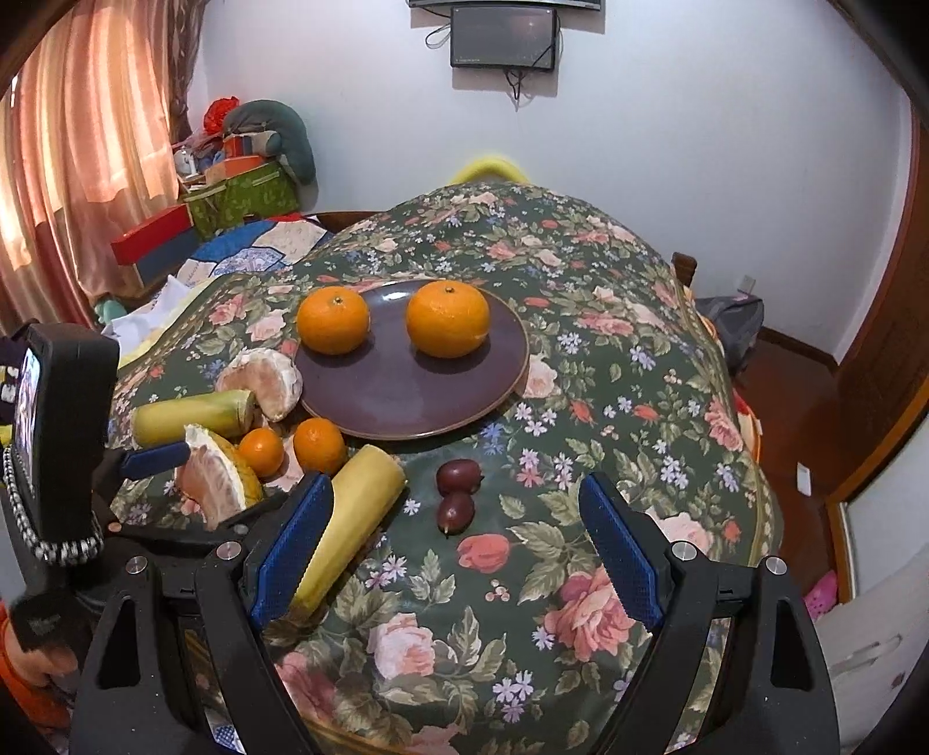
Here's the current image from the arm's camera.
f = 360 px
How much is the width of the yellow fruit @ [446, 315]? Use meters. Answer in JSON. -> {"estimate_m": 0.063}
Range to the yellow fruit @ [446, 315]? Use meters. Answer in JSON. -> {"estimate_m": 0.258}
depth check: the peeled pale fruit @ [266, 373] vs the floral cloth, which is farther
Answer in JSON. -> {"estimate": "peeled pale fruit"}
What distance is there between the peeled pale fruit @ [266, 373] and the dark purple plate @ [382, 391]? Use meters. Answer in JSON. -> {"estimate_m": 0.091}
